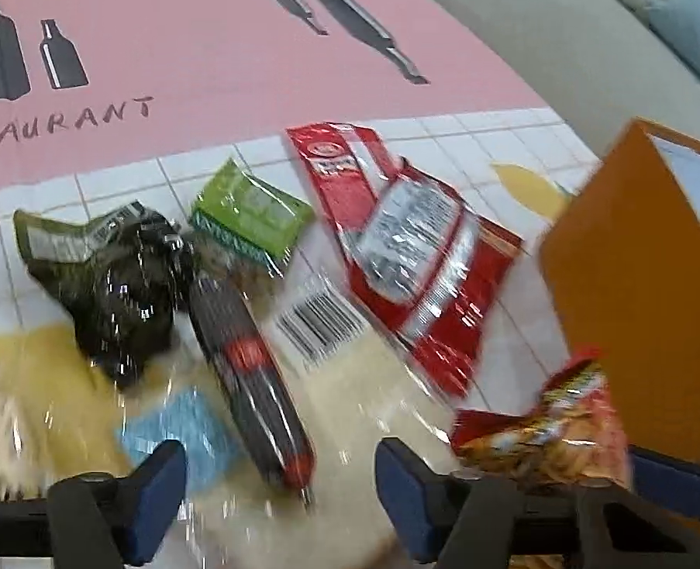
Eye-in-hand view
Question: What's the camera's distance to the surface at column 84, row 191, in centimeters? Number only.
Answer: 27.7

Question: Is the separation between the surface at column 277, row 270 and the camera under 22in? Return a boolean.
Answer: true

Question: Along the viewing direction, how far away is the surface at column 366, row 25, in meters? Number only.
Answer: 0.476

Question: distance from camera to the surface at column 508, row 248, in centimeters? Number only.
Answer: 32.7

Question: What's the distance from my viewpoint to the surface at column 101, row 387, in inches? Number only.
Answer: 8.6

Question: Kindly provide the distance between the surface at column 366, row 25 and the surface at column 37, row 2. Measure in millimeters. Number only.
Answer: 278

